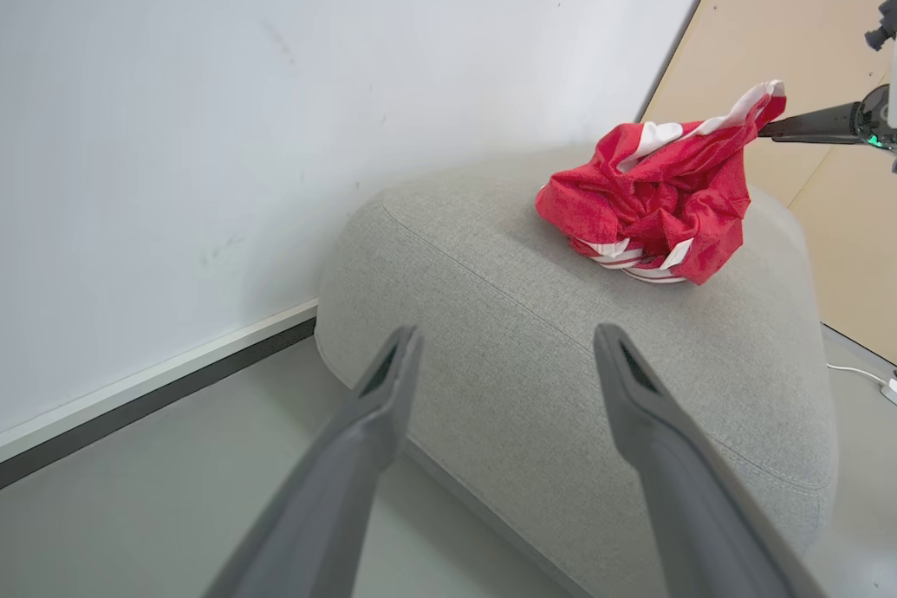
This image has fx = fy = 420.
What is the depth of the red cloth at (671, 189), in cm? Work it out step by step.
True size ≈ 15.6 cm
Opposite edges: (652, 123), (699, 284)
Apparent size = √((699 − 652)² + (284 − 123)²) = 168 px
Distance from the camera = focal length × true size / apparent size = 420 × 15.6 / 168 = 39.0 cm
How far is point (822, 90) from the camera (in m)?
1.214
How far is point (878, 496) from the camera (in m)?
0.860
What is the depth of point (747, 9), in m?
1.244
